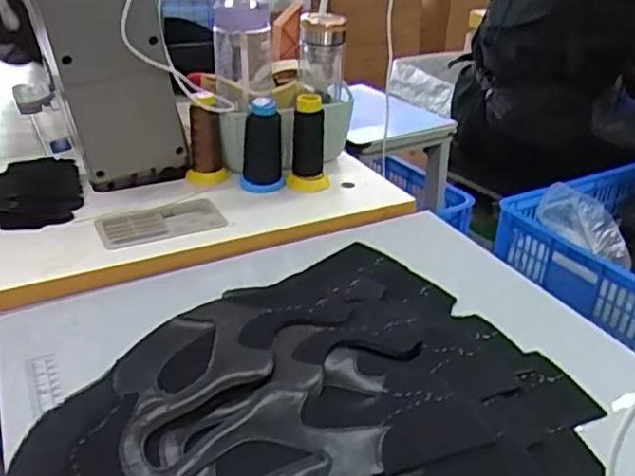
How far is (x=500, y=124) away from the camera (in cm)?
159.6

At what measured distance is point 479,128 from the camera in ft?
5.30

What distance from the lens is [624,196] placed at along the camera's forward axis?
1452 millimetres

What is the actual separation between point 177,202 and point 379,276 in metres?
0.30

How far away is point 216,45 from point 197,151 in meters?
0.17

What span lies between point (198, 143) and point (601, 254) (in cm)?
72.9

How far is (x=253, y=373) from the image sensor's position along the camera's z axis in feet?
1.64

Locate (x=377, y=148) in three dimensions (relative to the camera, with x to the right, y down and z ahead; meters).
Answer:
(0.107, -0.161, 1.125)

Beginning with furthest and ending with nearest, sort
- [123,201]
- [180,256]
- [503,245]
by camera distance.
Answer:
[503,245] > [123,201] > [180,256]

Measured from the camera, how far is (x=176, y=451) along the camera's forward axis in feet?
1.47

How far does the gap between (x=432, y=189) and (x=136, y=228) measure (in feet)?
2.26

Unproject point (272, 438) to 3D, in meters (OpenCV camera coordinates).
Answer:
(-0.032, 0.143, 0.443)

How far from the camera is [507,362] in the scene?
567 mm

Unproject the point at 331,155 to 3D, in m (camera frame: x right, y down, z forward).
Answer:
(0.021, -0.126, 0.949)

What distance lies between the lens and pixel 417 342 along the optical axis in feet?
1.85

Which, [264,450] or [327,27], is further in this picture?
[327,27]

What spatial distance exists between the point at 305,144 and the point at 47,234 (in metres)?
0.35

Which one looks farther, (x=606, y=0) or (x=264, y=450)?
(x=606, y=0)

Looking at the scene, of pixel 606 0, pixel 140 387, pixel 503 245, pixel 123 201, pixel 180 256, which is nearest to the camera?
pixel 140 387

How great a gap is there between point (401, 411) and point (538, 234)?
0.87m

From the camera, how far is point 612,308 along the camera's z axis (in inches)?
42.08

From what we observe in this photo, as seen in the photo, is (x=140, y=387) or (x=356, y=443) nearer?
(x=356, y=443)

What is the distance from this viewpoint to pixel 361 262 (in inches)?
28.54
